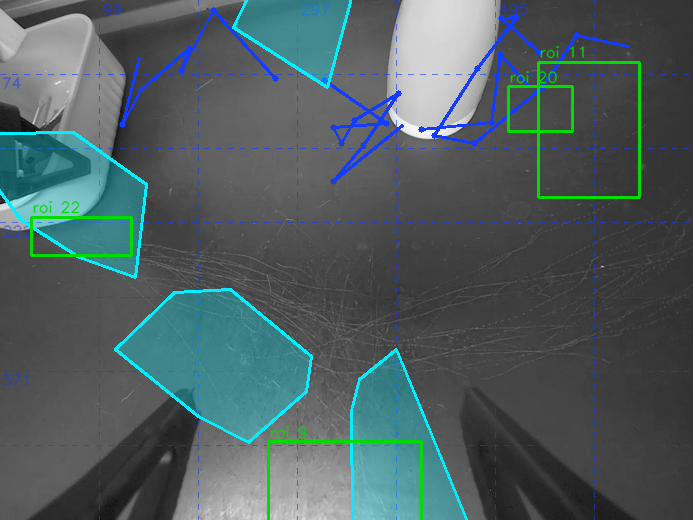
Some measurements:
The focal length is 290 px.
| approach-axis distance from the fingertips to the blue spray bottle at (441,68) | 7 inches. |
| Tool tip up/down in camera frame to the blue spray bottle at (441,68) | Up. |
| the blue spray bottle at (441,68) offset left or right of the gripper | 3 inches to the right. |
